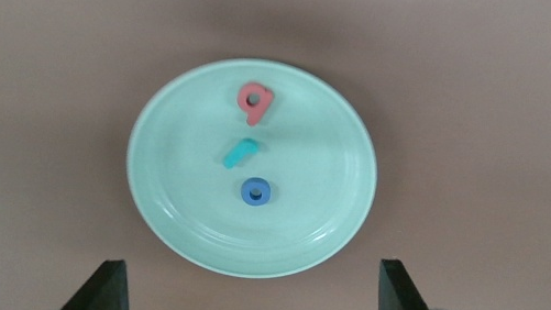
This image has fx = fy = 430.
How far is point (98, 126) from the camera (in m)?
0.357
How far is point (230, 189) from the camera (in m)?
0.369
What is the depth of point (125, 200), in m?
0.382
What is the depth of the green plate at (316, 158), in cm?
34.3
